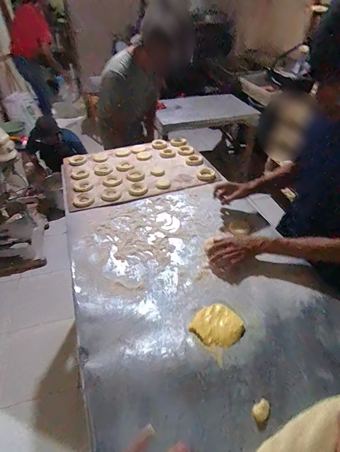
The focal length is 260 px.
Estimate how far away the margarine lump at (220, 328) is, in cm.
58.5
